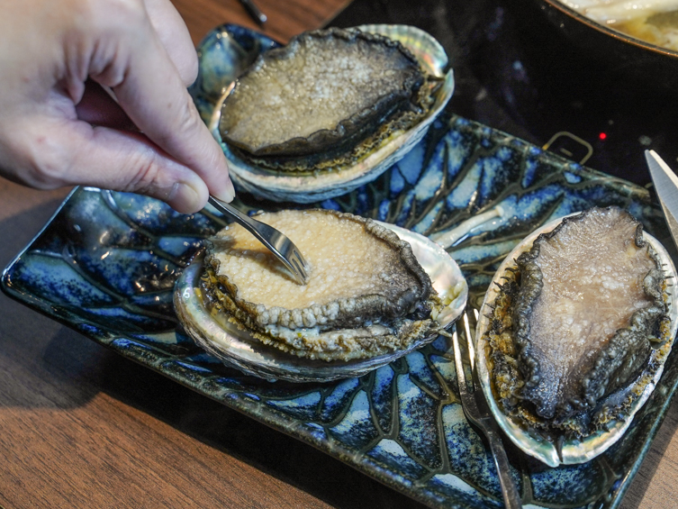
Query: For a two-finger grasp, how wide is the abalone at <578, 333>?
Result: That'd be about 6.7 cm.
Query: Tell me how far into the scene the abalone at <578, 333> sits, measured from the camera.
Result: The abalone at <578, 333> sits about 26.9 cm away.
